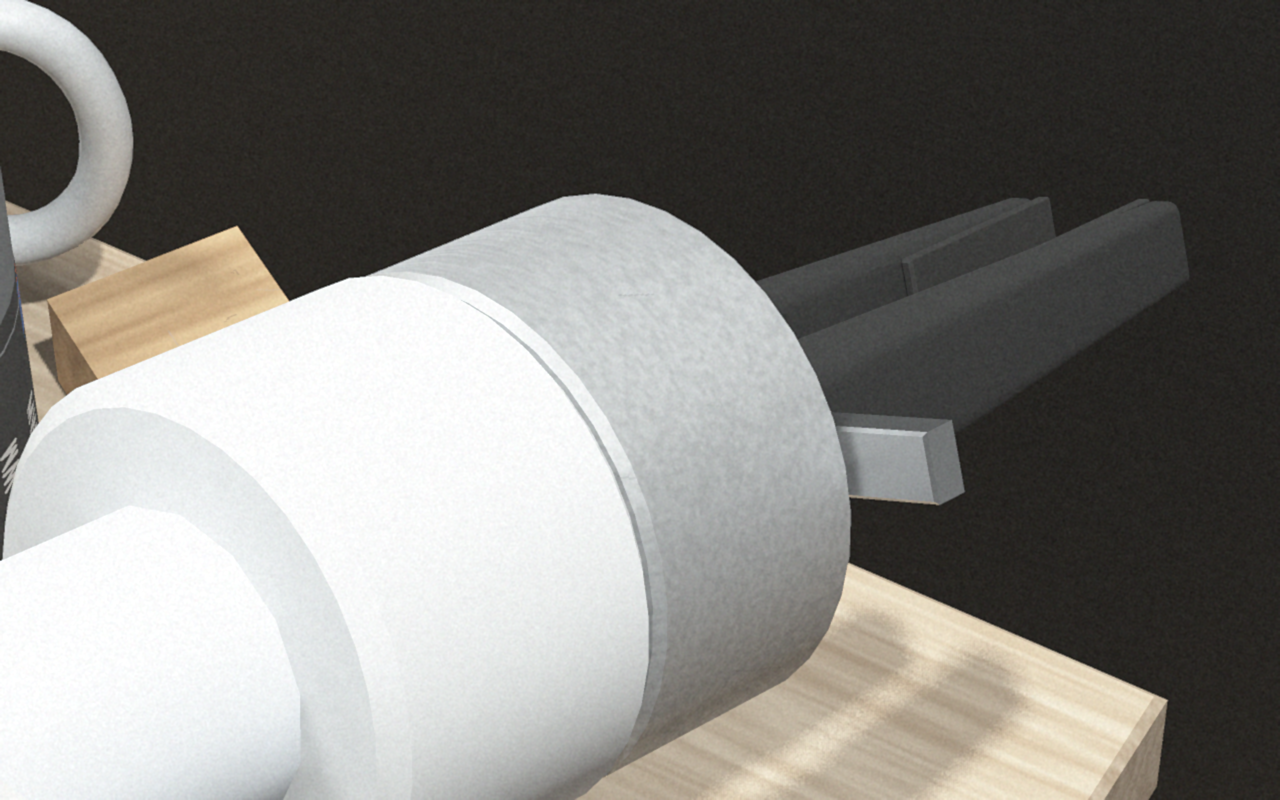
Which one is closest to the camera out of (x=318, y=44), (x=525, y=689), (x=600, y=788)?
(x=525, y=689)

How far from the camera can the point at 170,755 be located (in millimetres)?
550

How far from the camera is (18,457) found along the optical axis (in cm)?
79.0

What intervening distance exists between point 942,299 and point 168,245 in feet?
3.053

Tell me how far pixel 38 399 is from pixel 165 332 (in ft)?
0.117

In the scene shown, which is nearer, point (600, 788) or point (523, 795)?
point (523, 795)

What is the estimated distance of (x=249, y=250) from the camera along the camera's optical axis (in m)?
0.906

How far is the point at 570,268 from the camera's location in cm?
60.2

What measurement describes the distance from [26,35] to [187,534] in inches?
12.27

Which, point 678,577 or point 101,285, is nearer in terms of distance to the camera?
point 678,577

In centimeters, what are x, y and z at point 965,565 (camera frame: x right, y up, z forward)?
(10.0, -5.1, 144.8)

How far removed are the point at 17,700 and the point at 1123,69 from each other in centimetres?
76.5

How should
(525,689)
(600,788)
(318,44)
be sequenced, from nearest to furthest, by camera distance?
(525,689)
(600,788)
(318,44)

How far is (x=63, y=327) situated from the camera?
2.932 feet

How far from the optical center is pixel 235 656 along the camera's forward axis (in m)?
0.558

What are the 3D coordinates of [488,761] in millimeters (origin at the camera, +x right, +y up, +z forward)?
(-18, -44, 570)

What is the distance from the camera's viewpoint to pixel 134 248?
156.6cm

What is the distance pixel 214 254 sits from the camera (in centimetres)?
90.5

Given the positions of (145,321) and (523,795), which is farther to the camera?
(145,321)

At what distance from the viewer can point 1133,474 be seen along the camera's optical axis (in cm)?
137.7

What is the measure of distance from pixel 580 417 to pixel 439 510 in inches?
1.10

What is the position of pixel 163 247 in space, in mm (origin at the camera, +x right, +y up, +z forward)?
(-158, 51, 1557)
